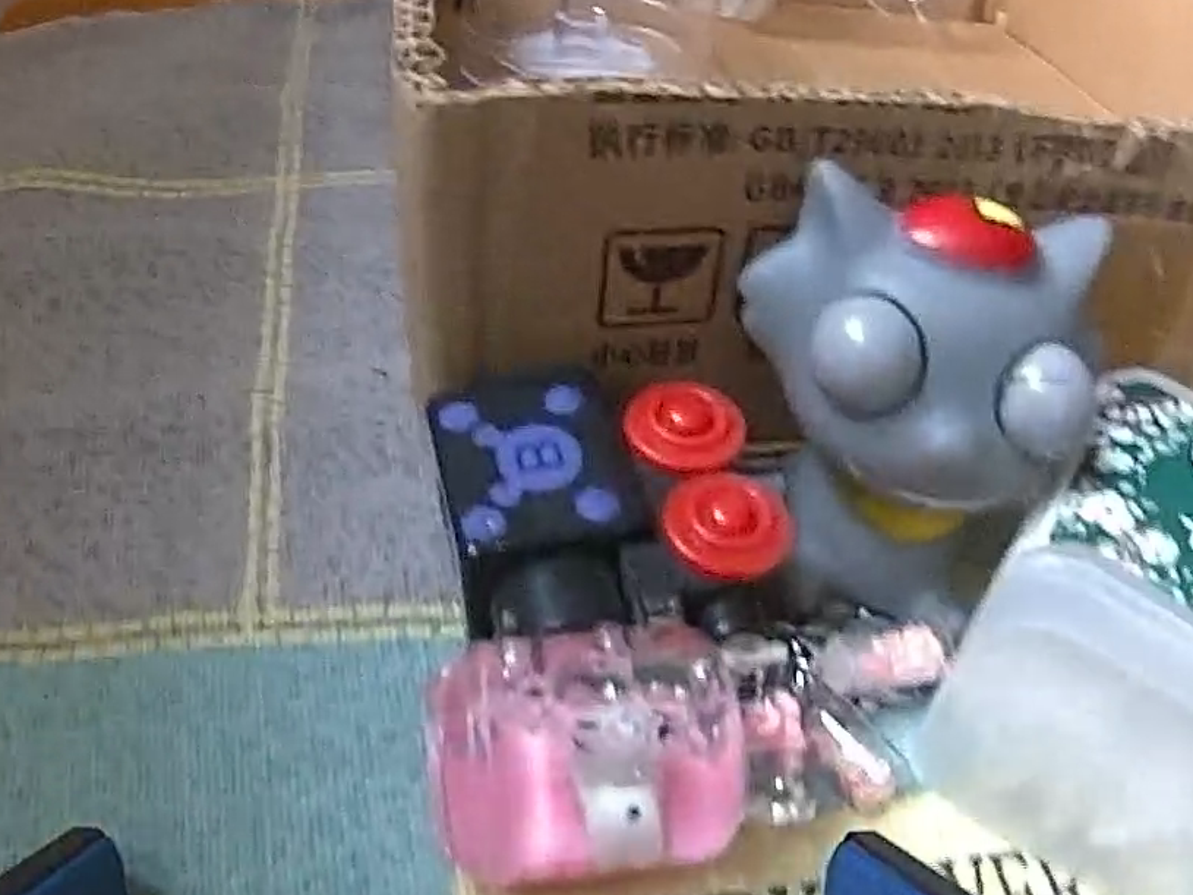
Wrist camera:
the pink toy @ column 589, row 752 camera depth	5 inches
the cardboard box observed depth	6 inches
